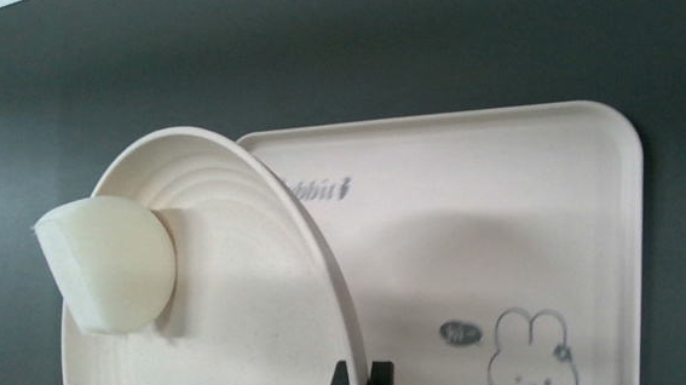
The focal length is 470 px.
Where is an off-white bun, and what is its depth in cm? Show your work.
Position in the image: (110, 265)
Edges: (87, 198), (142, 328)
Size in the image = sqrt((142 - 87)**2 + (328 - 198)**2) = 141 px
Actual size ~ 6.1 cm
Depth = focal length * actual size / size in the image = 470 * 6.1 / 141 = 20.3 cm
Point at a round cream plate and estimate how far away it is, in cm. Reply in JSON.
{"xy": [237, 338], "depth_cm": 20.6}
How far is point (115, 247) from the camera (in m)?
0.20
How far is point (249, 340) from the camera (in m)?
0.20
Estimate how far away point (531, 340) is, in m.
0.28
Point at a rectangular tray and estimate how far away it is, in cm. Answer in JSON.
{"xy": [479, 217], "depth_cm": 29.6}
